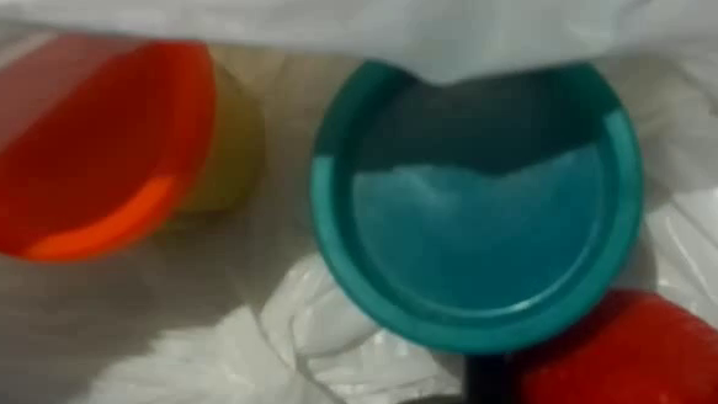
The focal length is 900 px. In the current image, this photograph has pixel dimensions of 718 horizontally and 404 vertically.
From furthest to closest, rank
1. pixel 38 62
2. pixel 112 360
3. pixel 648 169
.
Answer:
pixel 112 360
pixel 648 169
pixel 38 62

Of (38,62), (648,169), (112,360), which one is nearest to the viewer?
(38,62)

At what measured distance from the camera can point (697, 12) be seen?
12.1cm

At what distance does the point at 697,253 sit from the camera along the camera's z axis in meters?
0.176

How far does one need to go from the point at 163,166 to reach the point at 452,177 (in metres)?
0.045

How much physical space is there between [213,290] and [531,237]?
82 mm

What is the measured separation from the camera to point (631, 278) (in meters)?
0.178

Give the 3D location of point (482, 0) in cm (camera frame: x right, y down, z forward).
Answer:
(1.6, -2.6, 11.6)

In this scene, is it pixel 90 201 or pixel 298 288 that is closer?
pixel 90 201

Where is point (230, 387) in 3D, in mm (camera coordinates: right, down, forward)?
(-26, 39, 191)

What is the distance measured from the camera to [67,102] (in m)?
0.148

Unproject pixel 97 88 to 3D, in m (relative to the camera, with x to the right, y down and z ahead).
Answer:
(-0.040, -0.018, 0.148)

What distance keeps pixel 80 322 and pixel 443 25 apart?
4.76 inches

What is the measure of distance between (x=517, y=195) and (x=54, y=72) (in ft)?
0.230

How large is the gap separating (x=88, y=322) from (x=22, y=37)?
87mm

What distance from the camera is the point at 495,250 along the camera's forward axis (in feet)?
0.455

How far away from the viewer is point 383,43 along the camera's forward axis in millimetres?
114

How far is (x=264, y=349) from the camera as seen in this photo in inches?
7.48

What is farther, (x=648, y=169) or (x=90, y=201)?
(x=648, y=169)

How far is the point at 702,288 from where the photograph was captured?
0.574 ft

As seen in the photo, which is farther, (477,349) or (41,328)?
(41,328)

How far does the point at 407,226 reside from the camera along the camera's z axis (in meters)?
0.142

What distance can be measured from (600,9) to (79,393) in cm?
14.0
